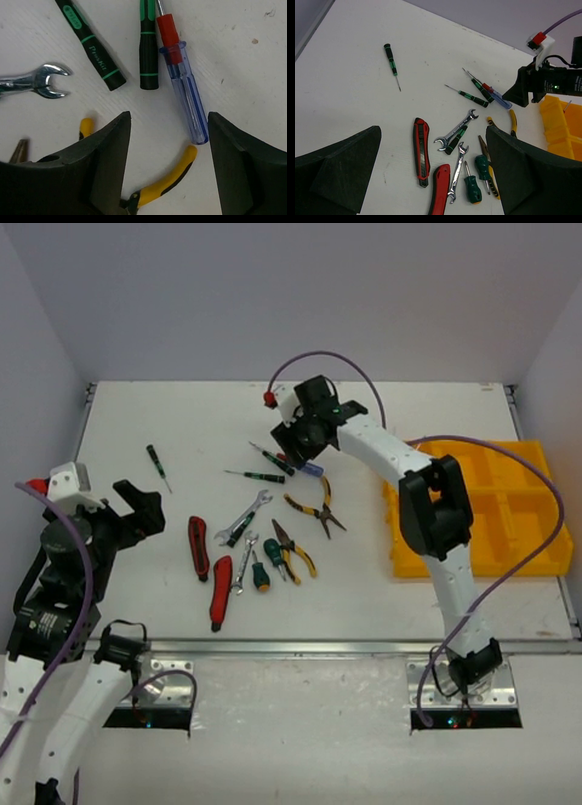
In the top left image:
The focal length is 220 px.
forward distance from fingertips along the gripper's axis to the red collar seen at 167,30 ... 0.07 meters
